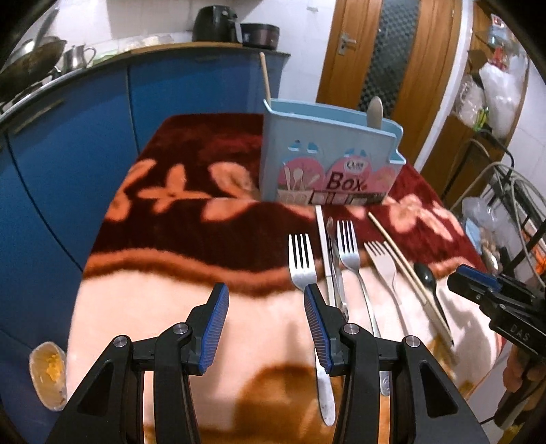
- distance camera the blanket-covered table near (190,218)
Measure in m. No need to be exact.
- Approximately 0.21 meters.
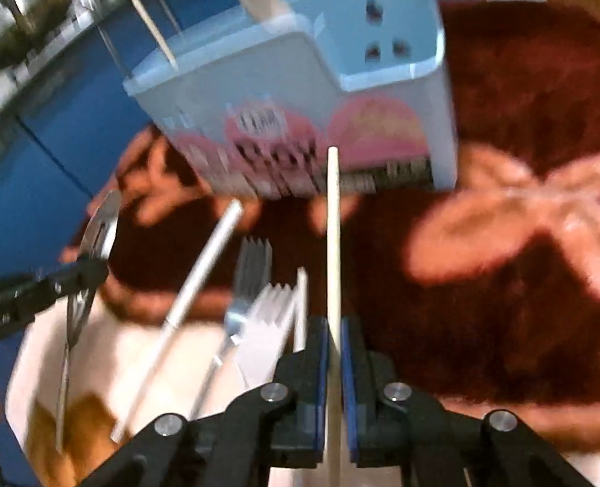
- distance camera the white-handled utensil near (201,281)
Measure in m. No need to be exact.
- Approximately 0.21 meters.
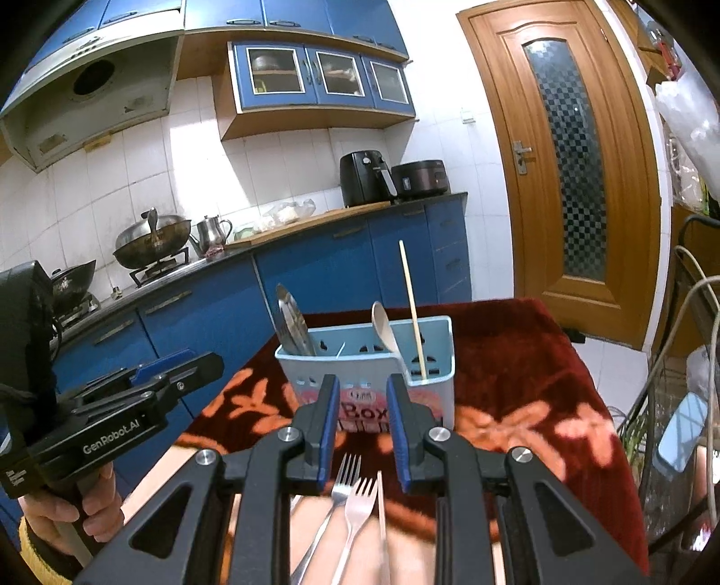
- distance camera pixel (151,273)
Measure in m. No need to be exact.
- Approximately 0.74 meters.
